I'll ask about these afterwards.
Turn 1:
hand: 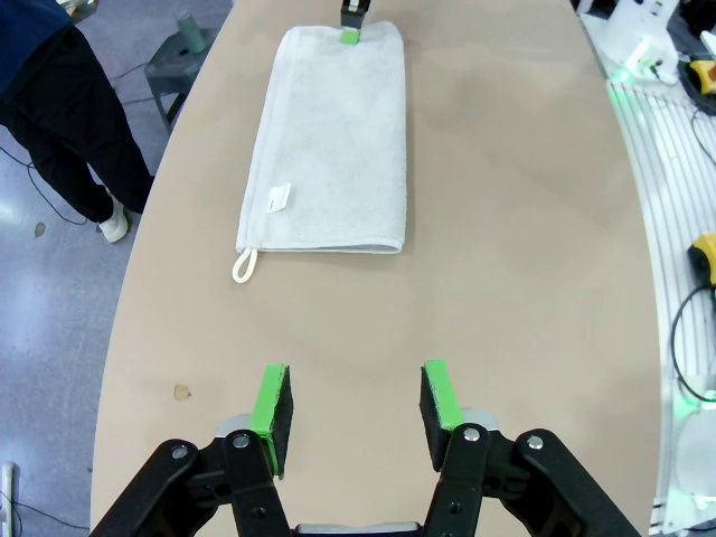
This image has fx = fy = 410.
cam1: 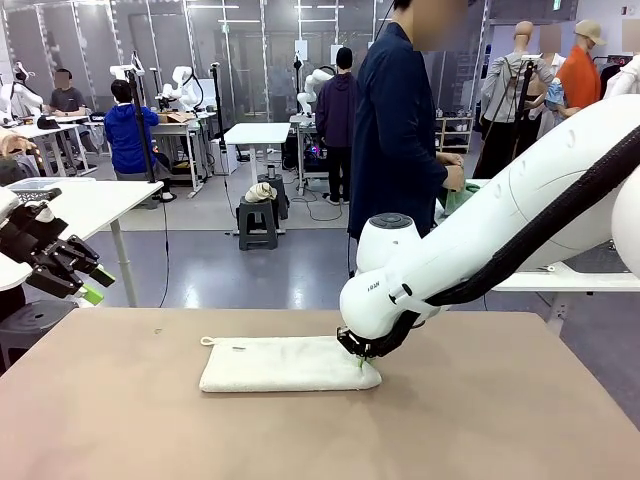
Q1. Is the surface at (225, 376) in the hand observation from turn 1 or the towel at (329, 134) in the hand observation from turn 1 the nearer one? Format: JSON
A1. {"value": "surface at (225, 376) in the hand observation from turn 1"}

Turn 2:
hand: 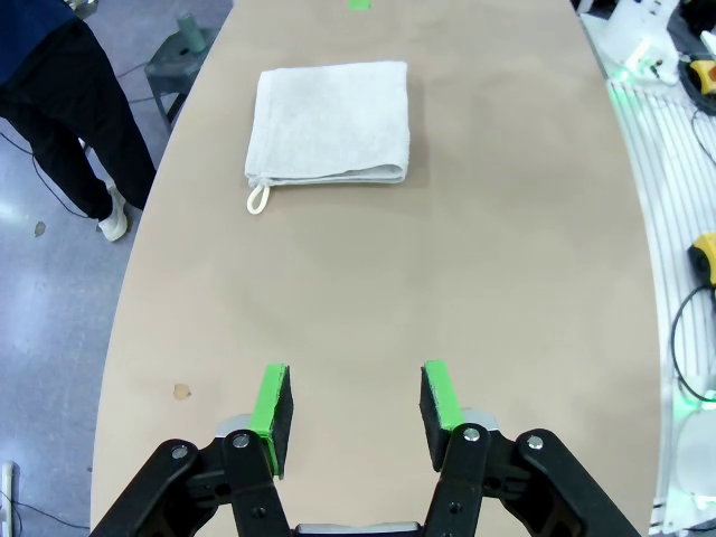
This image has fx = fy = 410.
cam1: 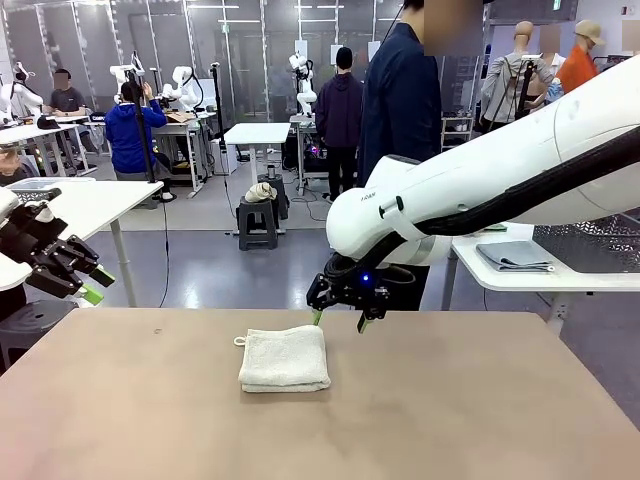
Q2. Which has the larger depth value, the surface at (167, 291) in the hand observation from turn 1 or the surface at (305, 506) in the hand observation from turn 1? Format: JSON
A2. {"value": "surface at (167, 291) in the hand observation from turn 1"}

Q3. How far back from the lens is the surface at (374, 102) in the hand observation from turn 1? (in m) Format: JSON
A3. {"value_m": 0.466}

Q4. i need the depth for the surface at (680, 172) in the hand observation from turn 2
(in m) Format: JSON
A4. {"value_m": 0.581}

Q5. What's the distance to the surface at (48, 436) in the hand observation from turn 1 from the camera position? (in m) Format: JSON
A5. {"value_m": 1.178}

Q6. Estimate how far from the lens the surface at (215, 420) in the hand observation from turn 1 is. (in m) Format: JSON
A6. {"value_m": 0.353}

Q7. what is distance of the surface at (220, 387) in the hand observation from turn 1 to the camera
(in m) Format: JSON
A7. {"value_m": 0.364}

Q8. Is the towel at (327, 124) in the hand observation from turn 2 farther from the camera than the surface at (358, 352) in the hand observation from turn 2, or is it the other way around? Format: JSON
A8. {"value": "towel at (327, 124) in the hand observation from turn 2"}

